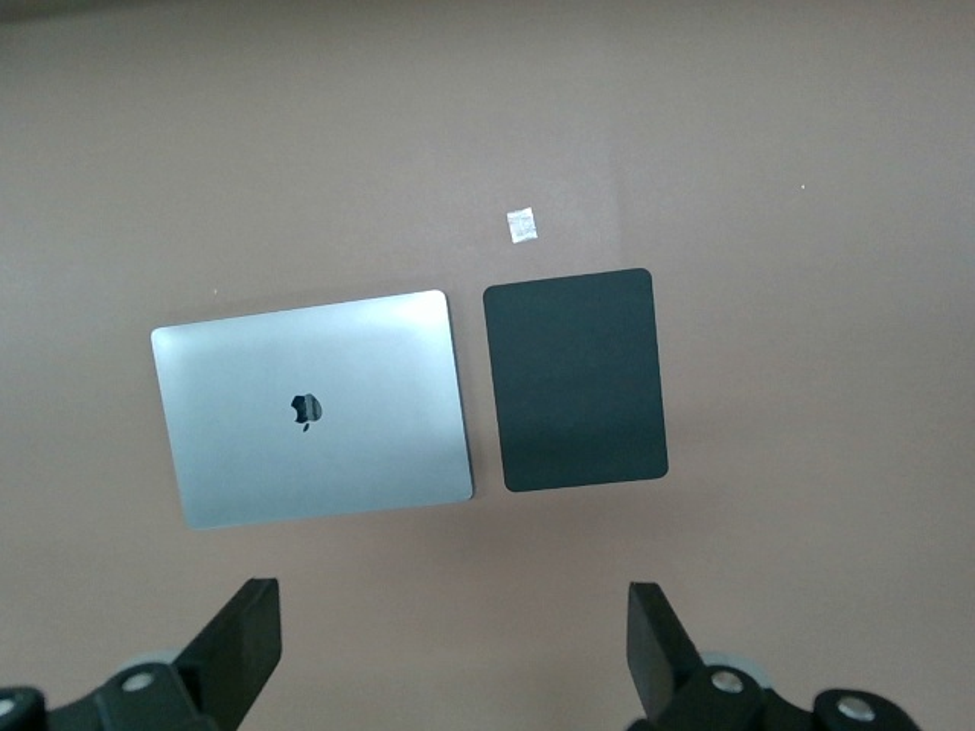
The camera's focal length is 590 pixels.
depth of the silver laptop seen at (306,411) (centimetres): 59.0
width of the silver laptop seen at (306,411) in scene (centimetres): 20.9
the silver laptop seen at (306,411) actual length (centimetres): 30.4
